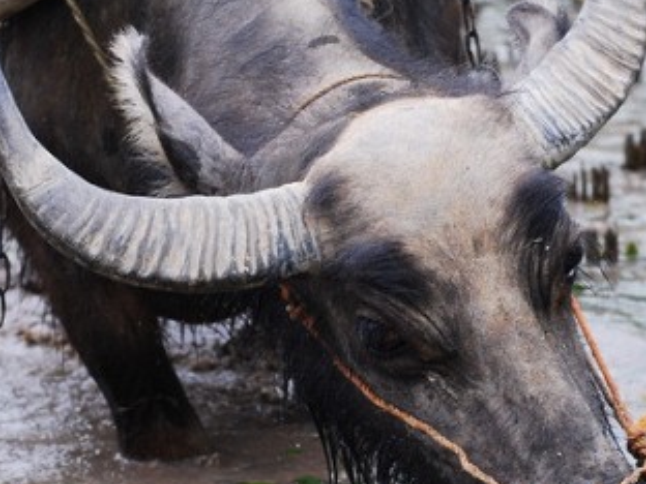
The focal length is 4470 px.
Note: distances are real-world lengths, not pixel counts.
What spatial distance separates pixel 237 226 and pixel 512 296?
1.63ft

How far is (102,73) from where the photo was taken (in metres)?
9.00

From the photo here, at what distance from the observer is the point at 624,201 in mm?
14338

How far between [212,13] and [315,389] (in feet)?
3.66

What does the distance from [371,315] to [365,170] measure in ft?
0.75

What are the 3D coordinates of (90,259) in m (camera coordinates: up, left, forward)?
(-0.03, 0.37, 7.13)

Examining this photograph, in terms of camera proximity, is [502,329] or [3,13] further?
[3,13]

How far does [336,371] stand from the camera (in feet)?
24.1

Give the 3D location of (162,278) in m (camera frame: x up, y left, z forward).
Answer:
(-0.06, 0.25, 7.07)

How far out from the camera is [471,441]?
6865 mm

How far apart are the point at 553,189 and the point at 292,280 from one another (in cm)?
54

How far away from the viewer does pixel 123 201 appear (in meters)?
7.18

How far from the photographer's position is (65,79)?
9204mm

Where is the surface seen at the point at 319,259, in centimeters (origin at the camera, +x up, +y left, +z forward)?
(-3, 0, 711)

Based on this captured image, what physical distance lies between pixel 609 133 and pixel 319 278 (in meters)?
9.47

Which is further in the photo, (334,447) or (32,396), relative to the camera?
(32,396)

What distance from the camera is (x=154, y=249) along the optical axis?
7.08 meters

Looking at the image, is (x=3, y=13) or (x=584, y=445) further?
(x=3, y=13)

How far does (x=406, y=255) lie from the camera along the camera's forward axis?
22.6ft

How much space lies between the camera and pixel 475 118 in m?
7.24

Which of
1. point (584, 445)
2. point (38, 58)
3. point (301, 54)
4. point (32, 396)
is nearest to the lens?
point (584, 445)

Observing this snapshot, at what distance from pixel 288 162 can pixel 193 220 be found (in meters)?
0.32

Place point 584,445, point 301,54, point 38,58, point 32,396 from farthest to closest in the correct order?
point 32,396
point 38,58
point 301,54
point 584,445
